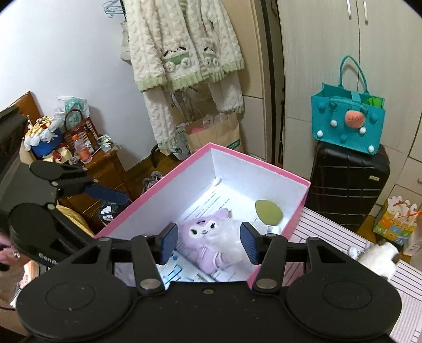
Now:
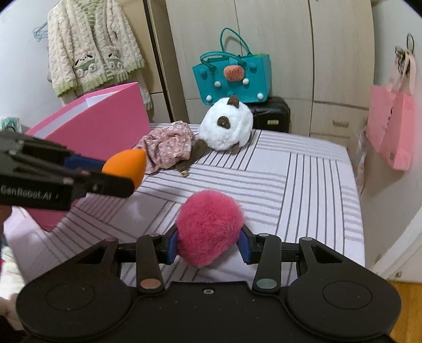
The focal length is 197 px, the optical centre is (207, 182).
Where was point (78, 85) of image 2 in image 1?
[168, 81]
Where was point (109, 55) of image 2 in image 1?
[205, 48]
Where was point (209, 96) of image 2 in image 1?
[320, 132]
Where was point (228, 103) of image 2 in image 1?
[392, 260]
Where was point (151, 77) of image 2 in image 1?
[247, 78]
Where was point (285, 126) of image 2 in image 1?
[383, 184]
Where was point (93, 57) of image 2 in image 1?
[187, 50]
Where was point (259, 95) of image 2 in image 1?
[370, 147]
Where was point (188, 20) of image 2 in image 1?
[305, 31]
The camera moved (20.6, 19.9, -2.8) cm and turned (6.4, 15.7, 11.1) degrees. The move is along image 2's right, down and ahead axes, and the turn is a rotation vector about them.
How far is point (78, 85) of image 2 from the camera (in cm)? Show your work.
Same point in image 1: (168, 81)
Lens distortion: too large to triangulate
Depth by eye ≈ 75.7 cm
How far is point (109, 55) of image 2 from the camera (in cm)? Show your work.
Same point in image 1: (205, 48)
Lens distortion: too large to triangulate
Depth by eye ≈ 83.2 cm
